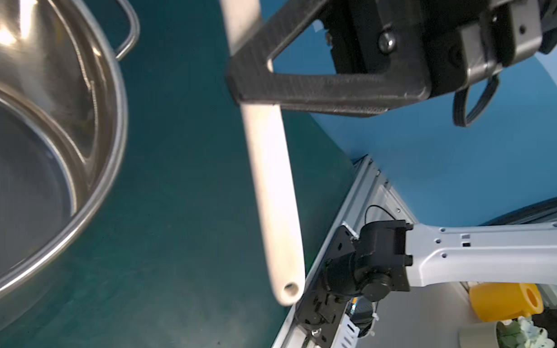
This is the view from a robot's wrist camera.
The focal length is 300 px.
What's the additional depth of the spot at (7, 287) compared with the spot at (524, 13)? Use a full sentence.
Seen from the camera, the spot at (7, 287) lies further off than the spot at (524, 13) by about 29mm.
Tell me the distance between the camera and the spot at (149, 318). Use a full sentence.
The camera sees the spot at (149, 318) at a depth of 314mm.
how far away is the spot at (44, 267) from the camera in this shot
Use a full sentence.
The picture puts the spot at (44, 267) at a depth of 147mm.
From where this photo was taken, how far away is the spot at (52, 50)? Use a full sentence.
The spot at (52, 50) sits 268mm from the camera.
Can you tell if the spot at (420, 63) is closer to the camera than the spot at (537, 258)?
yes
Let me check the distance from the spot at (7, 287) to the spot at (524, 13). Use a full sentence.
The direct distance between the spot at (7, 287) and the spot at (524, 13) works out to 231mm.
